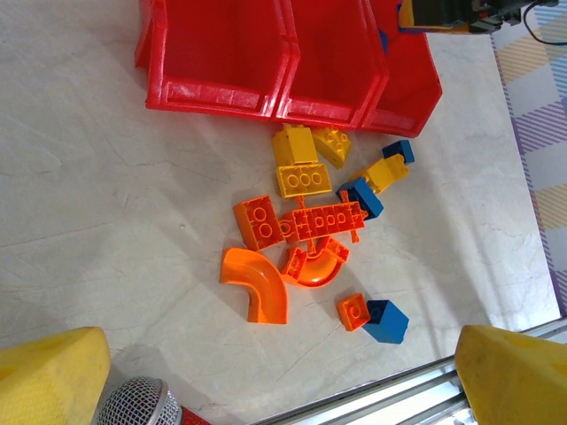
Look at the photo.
Input: In this frame rotated by 180 degrees, is the blue brick located at (385, 320) to the left or right of the orange arch?
Output: left
Input: In the image, which direction should the blue brick located at (385, 320) be nudged to increase its distance from the orange arch, left or right?
Output: right
